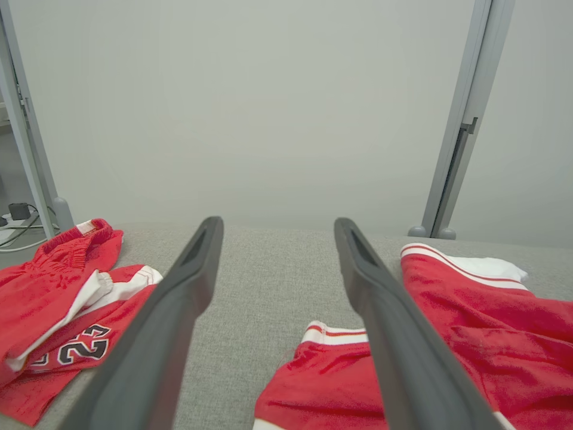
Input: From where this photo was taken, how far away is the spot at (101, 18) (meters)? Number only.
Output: 0.583
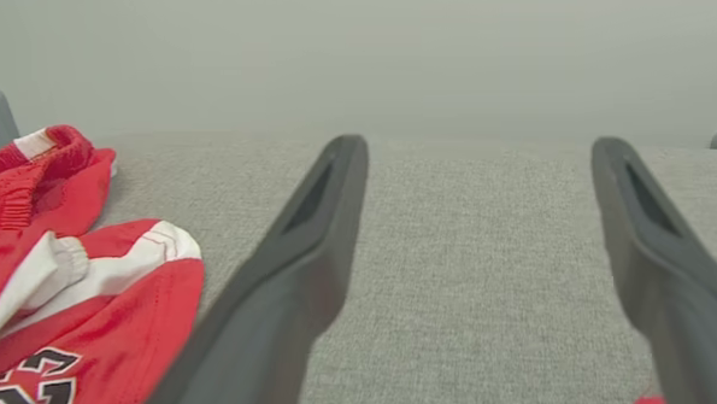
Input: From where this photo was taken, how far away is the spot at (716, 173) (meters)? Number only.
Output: 0.349
